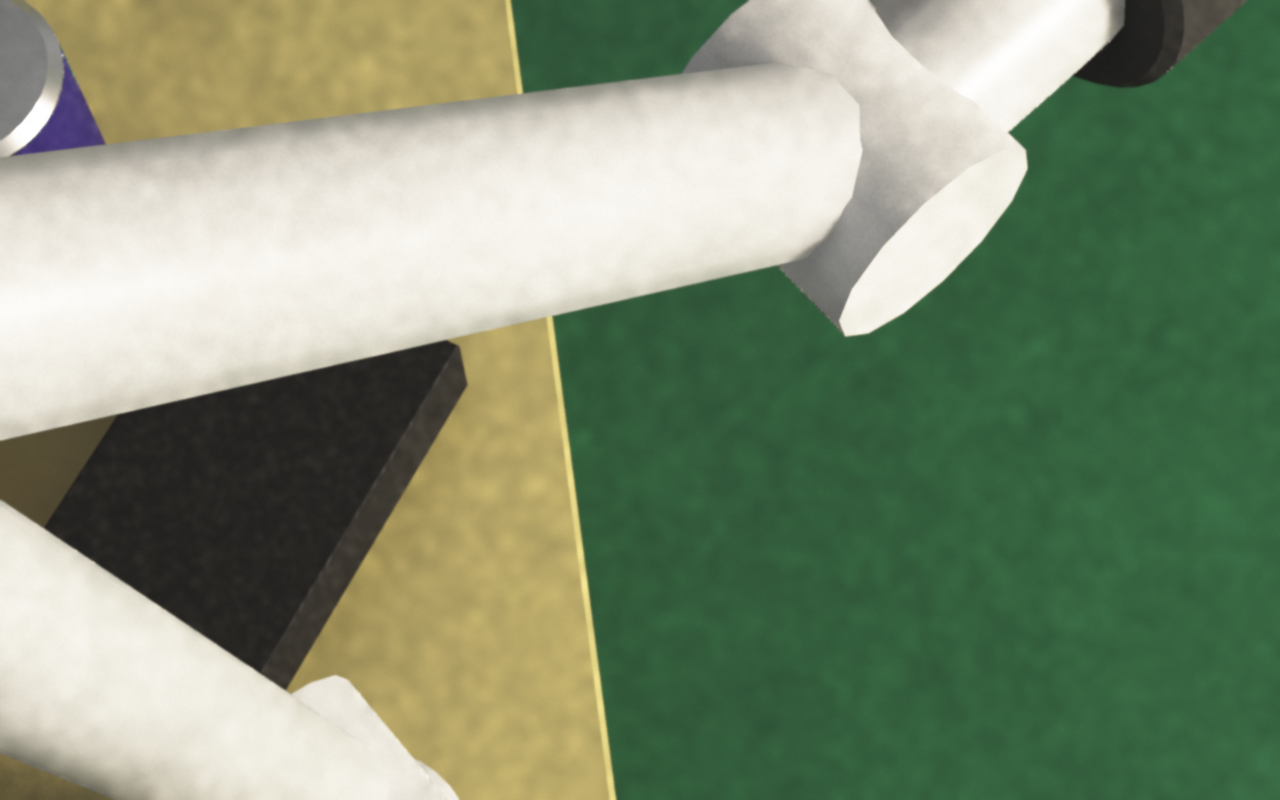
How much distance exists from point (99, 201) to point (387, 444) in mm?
467

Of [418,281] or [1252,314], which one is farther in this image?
[1252,314]

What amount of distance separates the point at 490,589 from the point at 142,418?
5.32 inches

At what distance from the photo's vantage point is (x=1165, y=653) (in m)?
1.449

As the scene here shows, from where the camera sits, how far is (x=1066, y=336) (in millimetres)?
1532

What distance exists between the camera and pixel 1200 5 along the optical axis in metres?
0.513

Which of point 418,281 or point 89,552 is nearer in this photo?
point 418,281

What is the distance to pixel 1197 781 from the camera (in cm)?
141.8

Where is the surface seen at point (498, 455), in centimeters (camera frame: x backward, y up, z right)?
(-84.7, -2.0, -5.1)

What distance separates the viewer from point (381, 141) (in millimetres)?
390

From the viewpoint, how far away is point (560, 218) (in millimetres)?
412

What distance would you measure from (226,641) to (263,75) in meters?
0.242

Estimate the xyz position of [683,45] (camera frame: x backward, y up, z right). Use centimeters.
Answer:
(-162.1, 24.5, 3.0)

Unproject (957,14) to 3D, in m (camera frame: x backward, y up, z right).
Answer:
(-0.499, 0.082, 0.068)

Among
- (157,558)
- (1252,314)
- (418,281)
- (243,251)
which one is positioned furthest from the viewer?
(1252,314)

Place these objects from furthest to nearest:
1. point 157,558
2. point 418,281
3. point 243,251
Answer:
point 157,558 → point 418,281 → point 243,251

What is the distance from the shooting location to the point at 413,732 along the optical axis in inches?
31.81

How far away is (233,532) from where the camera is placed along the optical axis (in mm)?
798

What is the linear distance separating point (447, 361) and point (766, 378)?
2.355 feet

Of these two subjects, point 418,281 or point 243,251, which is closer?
point 243,251

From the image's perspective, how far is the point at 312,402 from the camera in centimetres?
81.6

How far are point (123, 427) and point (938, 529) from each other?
2.514ft

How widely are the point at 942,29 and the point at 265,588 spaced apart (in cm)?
37.8
